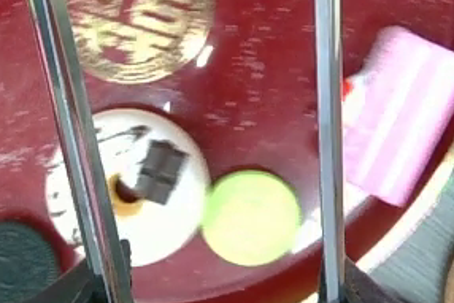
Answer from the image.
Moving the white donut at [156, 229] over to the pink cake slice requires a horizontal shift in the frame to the right.
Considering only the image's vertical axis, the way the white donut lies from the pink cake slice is down.
